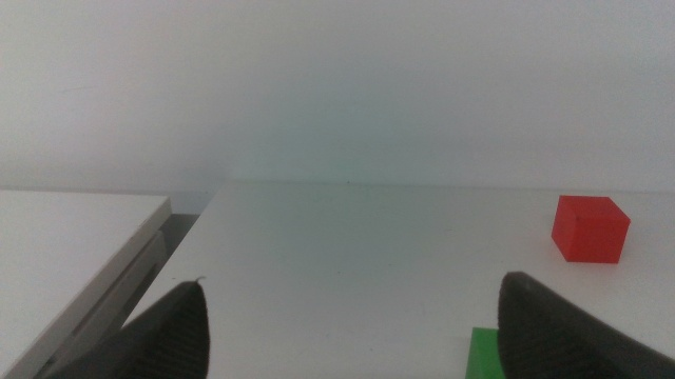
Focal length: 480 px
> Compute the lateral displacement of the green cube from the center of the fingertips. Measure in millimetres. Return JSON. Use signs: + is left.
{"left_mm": -85}
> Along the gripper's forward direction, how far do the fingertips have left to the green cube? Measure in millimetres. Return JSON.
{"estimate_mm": 125}
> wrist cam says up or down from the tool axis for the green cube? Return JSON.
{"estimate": "down"}
